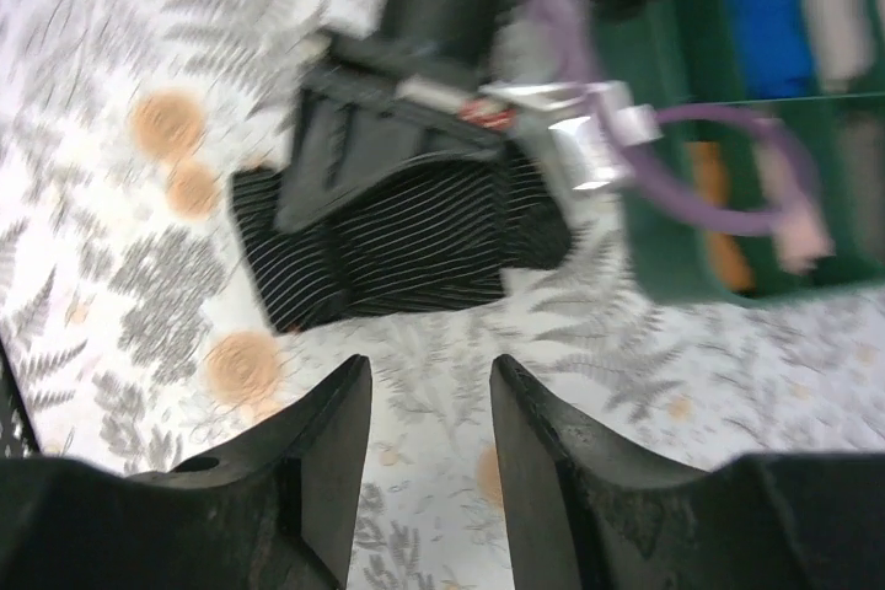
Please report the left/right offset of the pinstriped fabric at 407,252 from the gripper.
left 1.4 cm
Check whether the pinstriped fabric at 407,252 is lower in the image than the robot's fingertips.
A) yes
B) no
B
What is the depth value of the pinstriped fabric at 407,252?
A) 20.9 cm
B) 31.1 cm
B
